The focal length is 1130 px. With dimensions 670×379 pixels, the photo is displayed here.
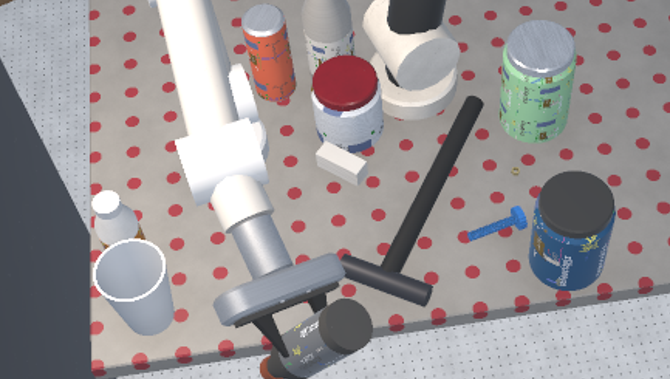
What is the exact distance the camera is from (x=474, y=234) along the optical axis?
1.320m

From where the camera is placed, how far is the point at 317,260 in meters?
1.172

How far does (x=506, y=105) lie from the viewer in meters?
1.375

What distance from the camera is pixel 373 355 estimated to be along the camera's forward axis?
2307 mm

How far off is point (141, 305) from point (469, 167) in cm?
44.0

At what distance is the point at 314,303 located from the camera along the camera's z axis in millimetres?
1174

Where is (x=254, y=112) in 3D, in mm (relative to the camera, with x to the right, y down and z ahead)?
(-94, -91, 1333)

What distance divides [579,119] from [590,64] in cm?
9.4

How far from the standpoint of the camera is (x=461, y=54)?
1.499 meters

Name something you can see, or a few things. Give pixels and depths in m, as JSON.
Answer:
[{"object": "jar", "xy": [571, 231], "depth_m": 1.184}, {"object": "bottle", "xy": [325, 13], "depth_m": 1.343}, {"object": "block", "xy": [341, 163], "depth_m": 1.383}]

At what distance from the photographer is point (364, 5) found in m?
1.562

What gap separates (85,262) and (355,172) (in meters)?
0.992

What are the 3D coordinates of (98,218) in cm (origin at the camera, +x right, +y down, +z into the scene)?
(-26.0, 3.3, 125.9)

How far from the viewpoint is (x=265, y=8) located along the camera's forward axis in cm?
138.9
